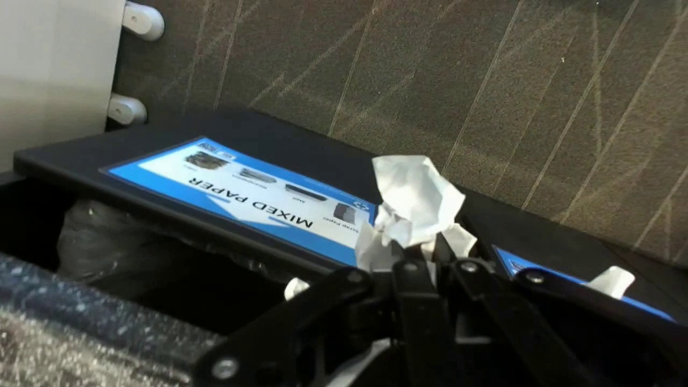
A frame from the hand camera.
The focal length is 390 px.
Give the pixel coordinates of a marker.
I can't answer that: there isn't a marker in the photo.
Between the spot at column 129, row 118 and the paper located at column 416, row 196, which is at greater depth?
Ranking the spot at column 129, row 118 and the paper located at column 416, row 196 by depth, the farther comes out as the spot at column 129, row 118.
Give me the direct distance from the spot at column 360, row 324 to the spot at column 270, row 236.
In the real scene, the spot at column 360, row 324 and the spot at column 270, row 236 are separated by 27.9 cm, point to point.
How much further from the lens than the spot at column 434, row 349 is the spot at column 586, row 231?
The extra depth of the spot at column 586, row 231 over the spot at column 434, row 349 is 91.0 cm.
